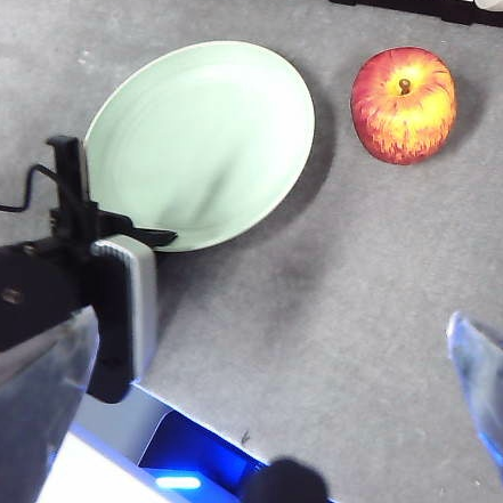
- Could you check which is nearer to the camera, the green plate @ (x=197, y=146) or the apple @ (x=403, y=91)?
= apple
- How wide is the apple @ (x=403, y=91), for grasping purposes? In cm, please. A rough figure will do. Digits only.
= 7
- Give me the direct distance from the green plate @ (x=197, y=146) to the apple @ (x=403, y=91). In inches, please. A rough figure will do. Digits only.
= 7
